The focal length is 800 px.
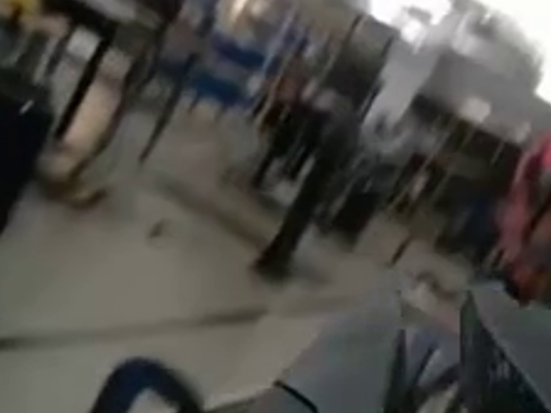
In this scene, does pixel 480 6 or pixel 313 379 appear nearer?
pixel 313 379

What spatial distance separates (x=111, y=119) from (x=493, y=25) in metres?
2.34

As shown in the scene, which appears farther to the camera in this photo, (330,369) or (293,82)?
(293,82)

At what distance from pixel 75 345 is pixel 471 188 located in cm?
283.7

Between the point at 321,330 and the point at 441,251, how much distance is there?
3.836ft

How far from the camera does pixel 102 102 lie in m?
4.60

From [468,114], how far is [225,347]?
7.569 feet

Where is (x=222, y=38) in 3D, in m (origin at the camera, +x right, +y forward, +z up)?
(-0.323, 5.141, 1.079)

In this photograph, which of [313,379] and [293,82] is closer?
[313,379]

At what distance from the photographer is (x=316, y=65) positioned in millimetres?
5071

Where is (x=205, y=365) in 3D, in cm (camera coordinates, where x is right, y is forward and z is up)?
(-26.5, 320.5, -62.2)

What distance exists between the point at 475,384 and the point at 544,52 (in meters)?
4.99

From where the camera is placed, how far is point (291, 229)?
4746mm

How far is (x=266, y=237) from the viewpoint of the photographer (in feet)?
16.89

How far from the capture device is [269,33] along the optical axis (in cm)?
509.2

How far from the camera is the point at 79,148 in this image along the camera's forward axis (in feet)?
14.86

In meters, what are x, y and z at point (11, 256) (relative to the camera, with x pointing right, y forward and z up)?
(-1.053, 3.358, -0.201)

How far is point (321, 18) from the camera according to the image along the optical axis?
16.492 ft

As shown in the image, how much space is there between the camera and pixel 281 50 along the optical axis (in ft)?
16.72

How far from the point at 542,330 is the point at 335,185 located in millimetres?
4975

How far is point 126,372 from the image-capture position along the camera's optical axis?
748 millimetres
